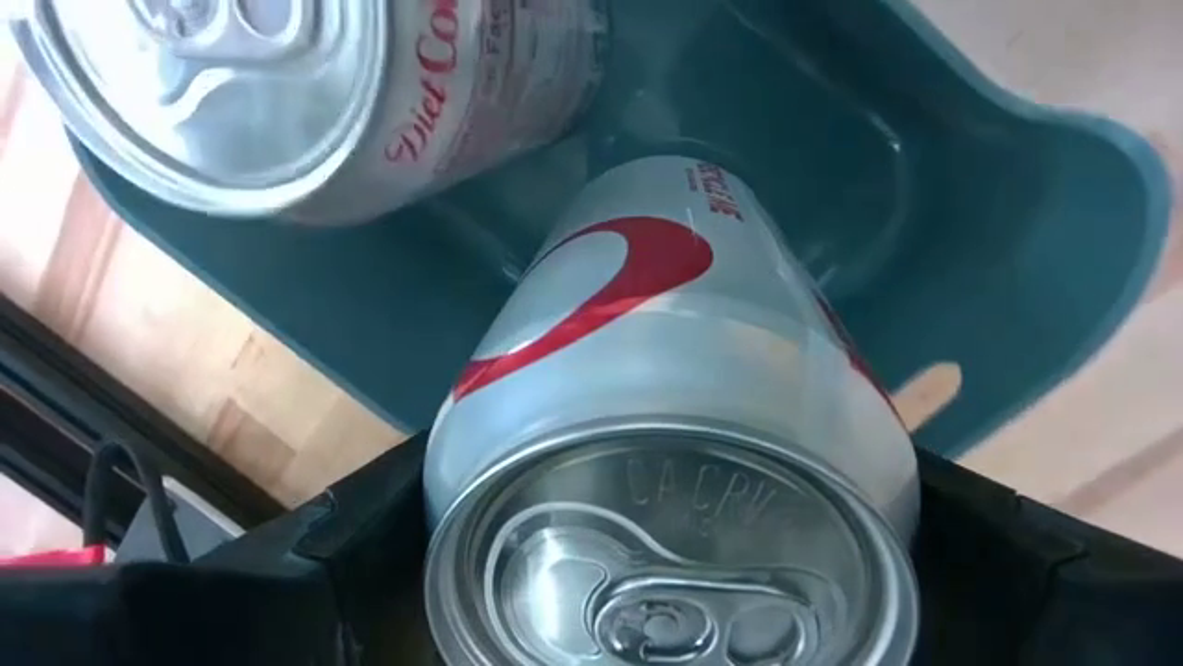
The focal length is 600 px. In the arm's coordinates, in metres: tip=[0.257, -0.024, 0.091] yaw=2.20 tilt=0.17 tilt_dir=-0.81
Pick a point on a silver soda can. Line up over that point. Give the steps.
Silver soda can: pixel (675, 387)
Where the gripper would land: (652, 444)
Offset right in the image ~ 0.005 m
Offset up in the image ~ 0.029 m
Image right, in the arm's axes = (cos(yaw), sin(yaw)) = (cos(2.20), sin(2.20)) = (-0.589, 0.808)
Image up, in the arm's axes = (-sin(yaw), cos(yaw)) = (-0.808, -0.589)
Move = offset right * image right + offset up * image up = 0.005 * (-0.589, 0.808) + 0.029 * (-0.808, -0.589) = (-0.026, -0.013) m
Target = tip + move = (0.257, -0.024) + (-0.026, -0.013) = (0.231, -0.037) m
Length of the move = sqrt((-0.026)**2 + (-0.013)**2) = 0.029 m
Already lined up (within 0.02 m)? 0.029 >= 0.02, so no
